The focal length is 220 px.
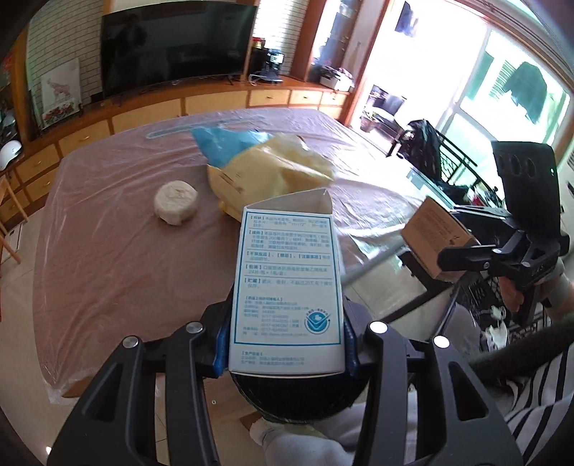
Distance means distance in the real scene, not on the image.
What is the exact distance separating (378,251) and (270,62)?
2.07 metres

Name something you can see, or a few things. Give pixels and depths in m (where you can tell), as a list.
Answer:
- yellow bag [273,169]: 0.195 m
- bright window [502,90]
- blue bag [226,143]: 0.275 m
- big dark TV [176,43]

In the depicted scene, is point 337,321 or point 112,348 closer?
point 337,321

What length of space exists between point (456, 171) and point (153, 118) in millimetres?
2735

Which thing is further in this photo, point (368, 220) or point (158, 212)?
point (368, 220)

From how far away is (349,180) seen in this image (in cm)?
36.5

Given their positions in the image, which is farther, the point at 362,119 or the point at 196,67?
the point at 362,119

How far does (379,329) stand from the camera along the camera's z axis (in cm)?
7.1

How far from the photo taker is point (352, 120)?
2531mm

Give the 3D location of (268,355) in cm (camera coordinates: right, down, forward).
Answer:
(-0.6, 4.4, 7.3)

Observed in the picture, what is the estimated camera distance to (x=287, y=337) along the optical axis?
0.08 m

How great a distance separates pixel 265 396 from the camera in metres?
0.26

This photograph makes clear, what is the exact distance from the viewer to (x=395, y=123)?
8.409 ft

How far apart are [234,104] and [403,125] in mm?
2332

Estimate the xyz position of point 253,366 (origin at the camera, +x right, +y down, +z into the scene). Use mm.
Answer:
(-11, 48, 70)

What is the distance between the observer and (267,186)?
0.633 feet

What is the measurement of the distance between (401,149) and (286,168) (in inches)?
74.88

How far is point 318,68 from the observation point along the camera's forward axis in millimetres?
2023
